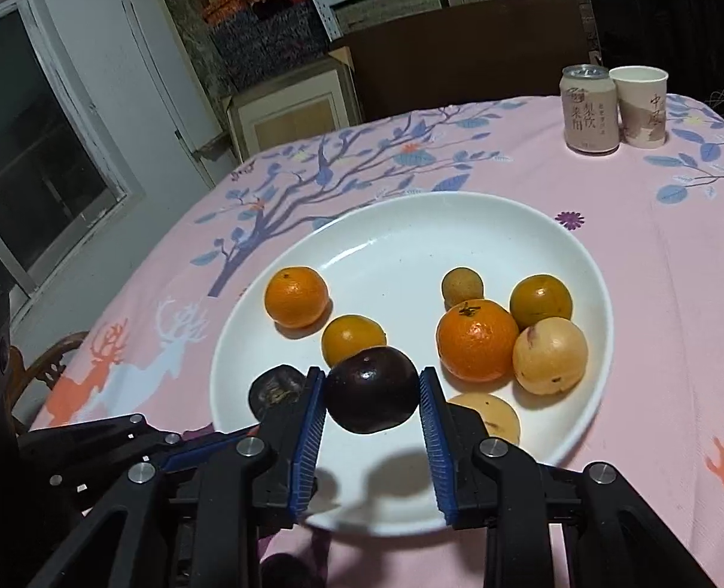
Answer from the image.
The actual distance between the dark purple fruit at [371, 389] and the spot at [261, 148] is close to 158.1 cm.
The actual distance between the spot at [347, 508] and the spot at [571, 410] is close to 11.9 cm.
The actual distance between the spot at [371, 550] and the spot at [268, 134] is close to 155.6 cm.
The actual distance between the spot at [344, 178] and the spot at [399, 495] is close to 40.1 cm.
The camera depth at the dark purple fruit at [371, 389] is 11.0 cm.
From the viewpoint of this photo, the spot at [371, 550] is 15.5 cm away.
Of the spot at [261, 148] and the spot at [344, 178], the one nearer the lens is the spot at [344, 178].
In this image, the depth of the spot at [399, 495] is roughly 16.5 cm.
